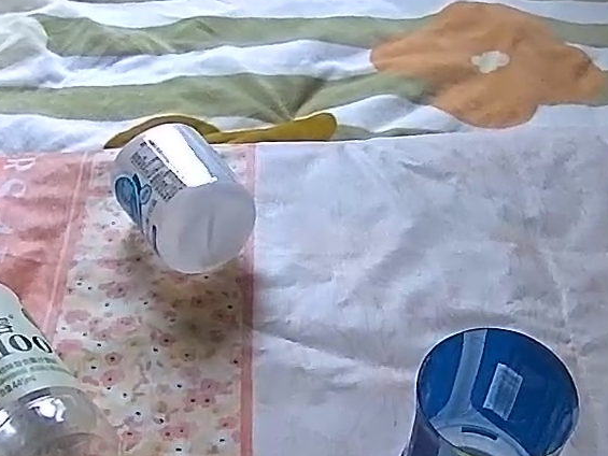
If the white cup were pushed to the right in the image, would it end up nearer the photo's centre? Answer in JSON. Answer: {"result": "yes"}
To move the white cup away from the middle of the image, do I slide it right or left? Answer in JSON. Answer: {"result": "left"}
